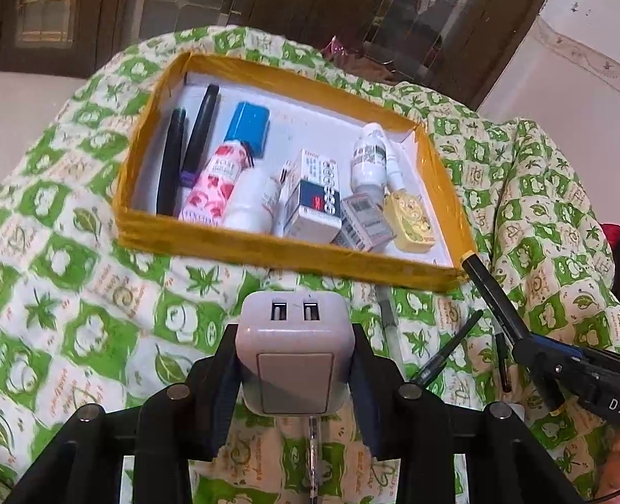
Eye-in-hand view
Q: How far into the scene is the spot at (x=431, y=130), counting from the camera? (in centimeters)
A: 40.9 centimetres
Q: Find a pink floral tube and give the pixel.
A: (x=213, y=189)
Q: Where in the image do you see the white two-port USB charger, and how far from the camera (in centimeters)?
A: (x=294, y=325), 9.6 centimetres
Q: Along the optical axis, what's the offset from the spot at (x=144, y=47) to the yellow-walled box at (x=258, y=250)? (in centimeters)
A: -9.3 centimetres
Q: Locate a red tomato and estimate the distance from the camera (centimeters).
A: red tomato not visible
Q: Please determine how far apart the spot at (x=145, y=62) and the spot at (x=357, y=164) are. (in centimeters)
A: 25.5 centimetres
